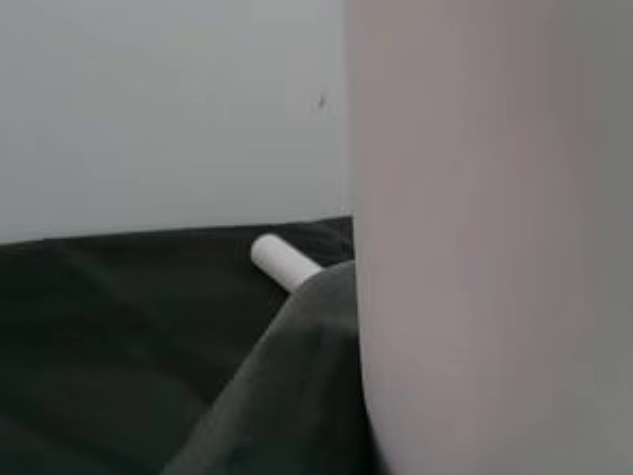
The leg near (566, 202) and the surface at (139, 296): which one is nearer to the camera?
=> The nearer one is the leg near (566, 202).
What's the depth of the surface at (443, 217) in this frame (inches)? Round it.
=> 2 inches.
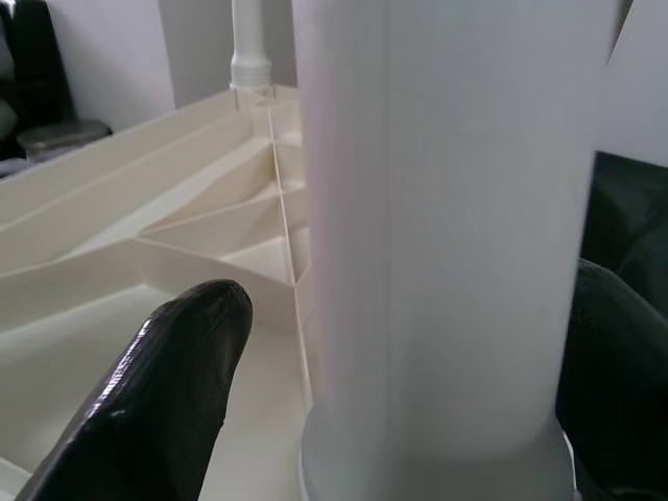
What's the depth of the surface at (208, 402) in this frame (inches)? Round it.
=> 3 inches.
